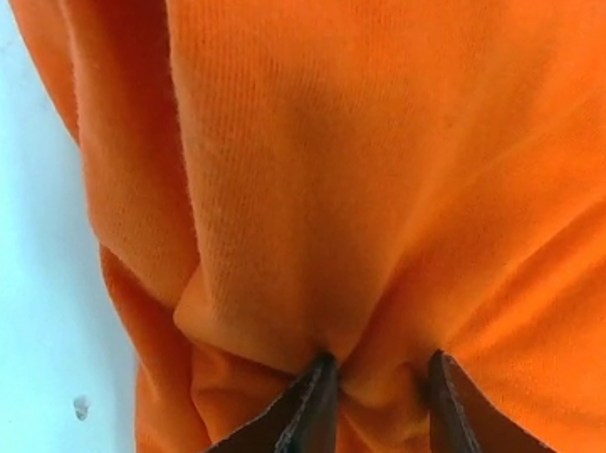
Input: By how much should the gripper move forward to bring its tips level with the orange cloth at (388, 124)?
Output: 0.013 meters or so.
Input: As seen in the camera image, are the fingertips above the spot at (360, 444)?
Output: Yes.
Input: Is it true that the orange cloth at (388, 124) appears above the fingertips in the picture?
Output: Yes.
